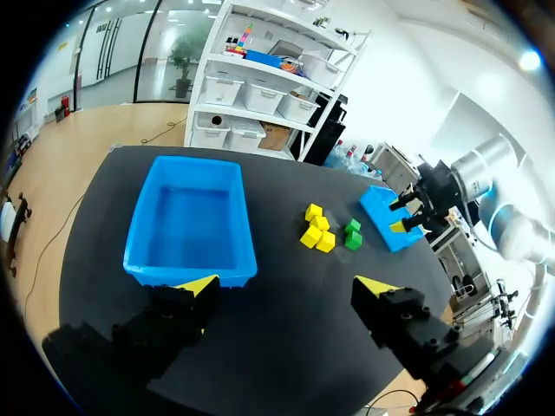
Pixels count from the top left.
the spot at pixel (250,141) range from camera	146.8 centimetres
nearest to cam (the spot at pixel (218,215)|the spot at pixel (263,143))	the spot at pixel (218,215)
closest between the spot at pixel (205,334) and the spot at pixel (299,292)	the spot at pixel (205,334)
